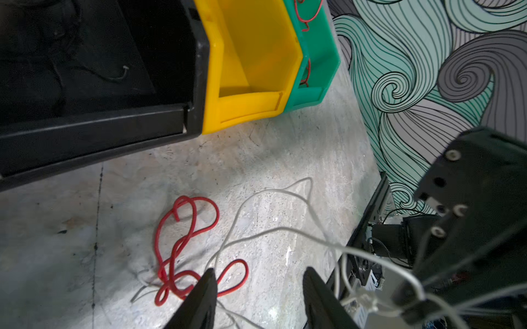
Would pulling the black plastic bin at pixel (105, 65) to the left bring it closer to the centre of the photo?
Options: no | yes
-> no
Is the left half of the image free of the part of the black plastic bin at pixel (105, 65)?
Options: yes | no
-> no
